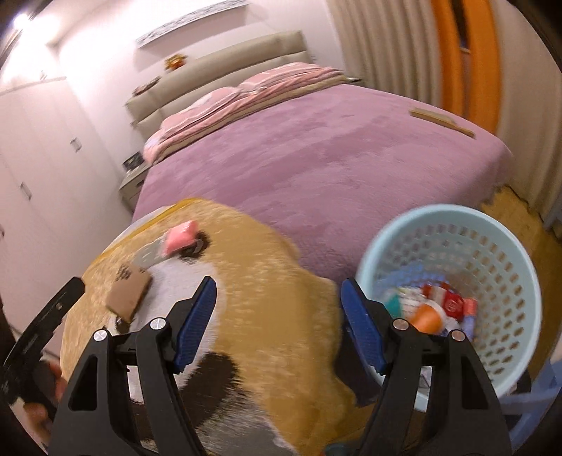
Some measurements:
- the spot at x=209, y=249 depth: 288mm
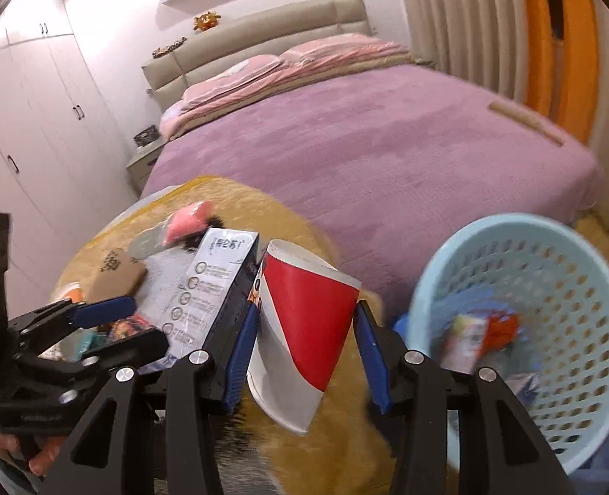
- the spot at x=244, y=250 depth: 189mm
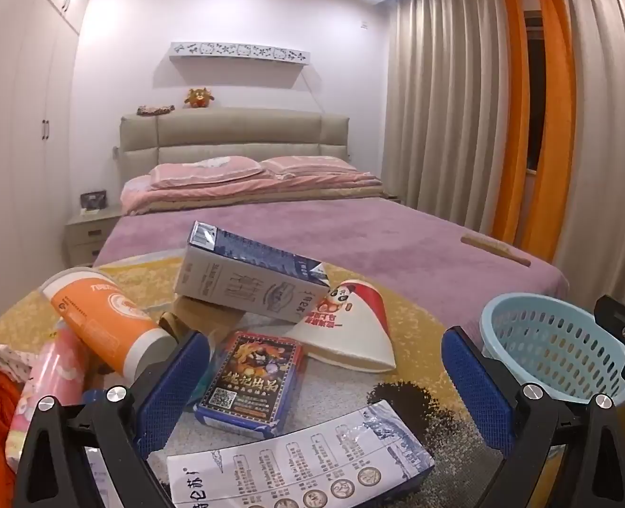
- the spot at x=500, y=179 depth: 1639mm
